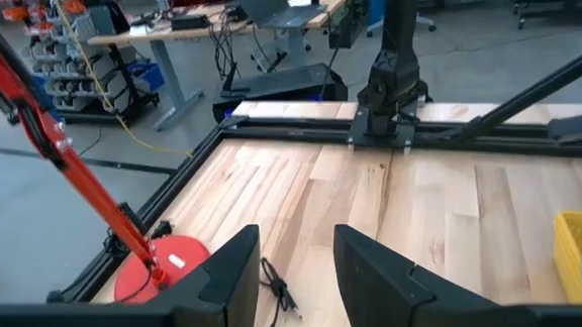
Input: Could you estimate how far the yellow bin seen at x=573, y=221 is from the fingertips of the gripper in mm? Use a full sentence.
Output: Measured from the fingertips, the yellow bin is 437 millimeters away.
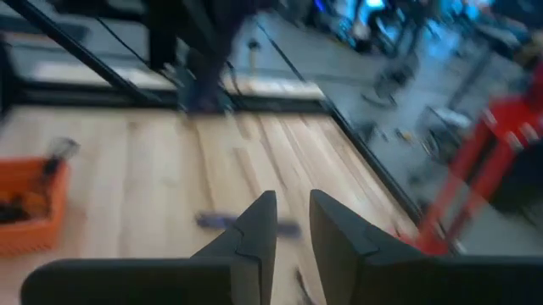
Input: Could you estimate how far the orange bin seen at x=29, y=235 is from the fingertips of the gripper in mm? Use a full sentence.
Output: Measured from the fingertips, the orange bin is 350 millimeters away.
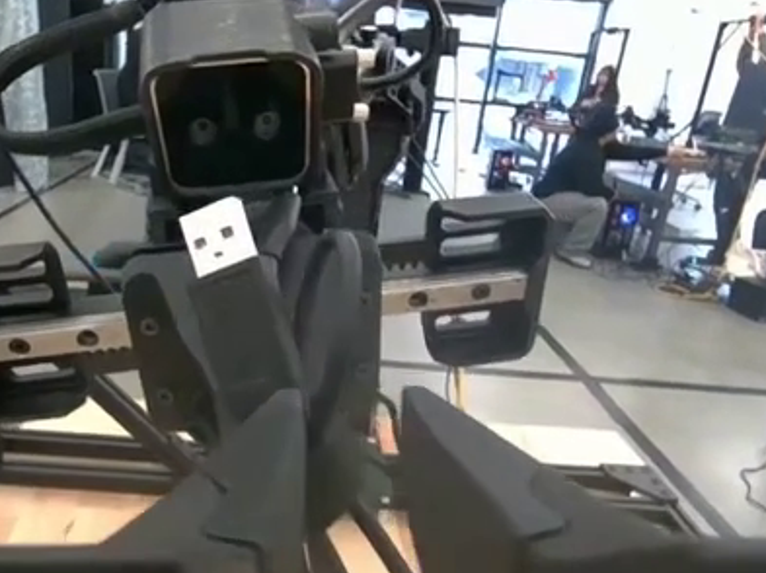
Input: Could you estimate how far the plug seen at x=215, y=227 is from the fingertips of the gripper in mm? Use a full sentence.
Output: Measured from the fingertips, the plug seen at x=215, y=227 is 71 millimeters away.
